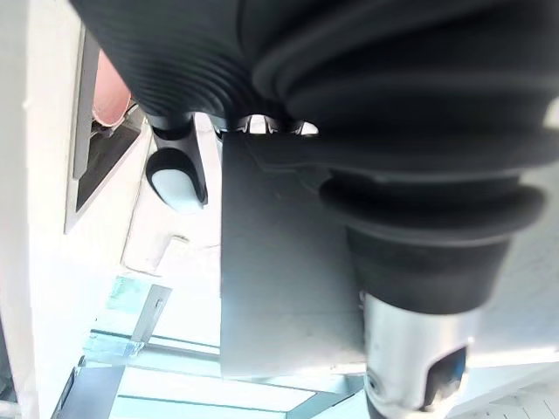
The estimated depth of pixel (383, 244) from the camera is 2 in.
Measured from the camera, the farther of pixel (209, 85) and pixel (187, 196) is pixel (187, 196).
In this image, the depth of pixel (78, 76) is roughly 11 in.
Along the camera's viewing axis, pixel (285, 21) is 2 in out.
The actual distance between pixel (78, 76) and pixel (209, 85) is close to 13 in.
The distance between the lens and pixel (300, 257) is 3 in.
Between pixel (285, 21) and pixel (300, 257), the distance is 2 in.
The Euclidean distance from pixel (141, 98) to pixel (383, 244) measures 3 in.
